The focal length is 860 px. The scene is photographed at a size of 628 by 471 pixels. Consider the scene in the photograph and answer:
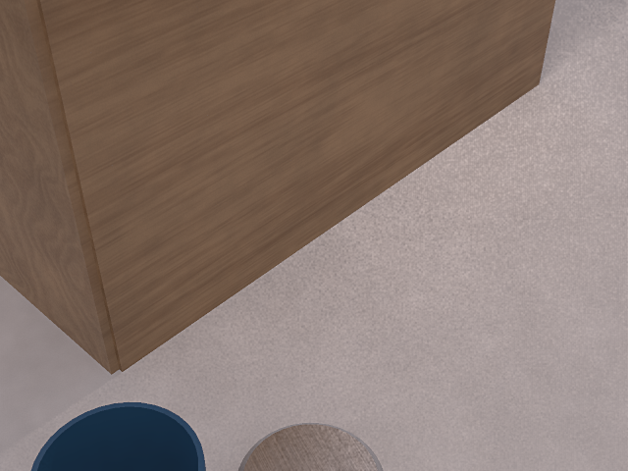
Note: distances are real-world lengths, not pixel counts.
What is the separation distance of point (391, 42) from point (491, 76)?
0.177 metres

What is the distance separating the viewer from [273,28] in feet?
1.774

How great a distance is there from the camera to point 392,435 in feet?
1.800

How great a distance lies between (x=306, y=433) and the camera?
0.507m

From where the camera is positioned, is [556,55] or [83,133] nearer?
[83,133]

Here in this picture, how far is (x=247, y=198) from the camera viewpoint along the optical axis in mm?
602

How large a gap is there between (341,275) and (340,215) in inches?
2.54

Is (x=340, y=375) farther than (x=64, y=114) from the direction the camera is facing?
Yes

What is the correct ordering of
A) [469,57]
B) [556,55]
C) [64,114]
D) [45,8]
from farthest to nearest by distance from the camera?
[556,55] > [469,57] > [64,114] > [45,8]

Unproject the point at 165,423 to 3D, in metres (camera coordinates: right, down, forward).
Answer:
(-0.077, 0.097, 0.446)

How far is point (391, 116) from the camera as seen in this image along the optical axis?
0.691 meters

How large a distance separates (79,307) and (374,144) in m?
0.267

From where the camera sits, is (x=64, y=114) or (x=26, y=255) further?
(x=26, y=255)

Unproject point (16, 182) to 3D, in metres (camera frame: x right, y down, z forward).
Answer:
(-0.185, -0.033, 0.535)

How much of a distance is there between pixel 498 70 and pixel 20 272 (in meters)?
0.455

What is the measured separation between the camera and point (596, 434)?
1.802 feet

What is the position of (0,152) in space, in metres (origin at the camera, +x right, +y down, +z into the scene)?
(-0.192, -0.051, 0.530)

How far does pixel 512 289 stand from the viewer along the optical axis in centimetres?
64.8

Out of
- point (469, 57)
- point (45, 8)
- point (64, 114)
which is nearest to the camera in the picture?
point (45, 8)

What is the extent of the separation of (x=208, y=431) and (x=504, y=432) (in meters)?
0.189

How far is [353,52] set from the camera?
24.20 inches

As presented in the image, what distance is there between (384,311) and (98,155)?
0.815 feet

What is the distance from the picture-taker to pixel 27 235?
0.568 meters
